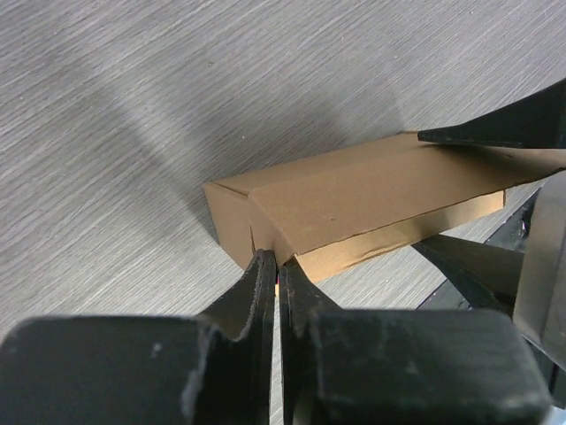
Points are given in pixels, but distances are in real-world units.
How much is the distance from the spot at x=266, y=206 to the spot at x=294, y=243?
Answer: approx. 0.022 m
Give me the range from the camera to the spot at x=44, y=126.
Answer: approx. 0.193 m
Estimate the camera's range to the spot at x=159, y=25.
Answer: approx. 0.205 m
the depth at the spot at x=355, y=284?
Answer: approx. 0.321 m
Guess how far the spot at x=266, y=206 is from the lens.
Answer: approx. 0.141 m
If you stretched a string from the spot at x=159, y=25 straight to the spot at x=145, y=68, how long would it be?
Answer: approx. 0.027 m
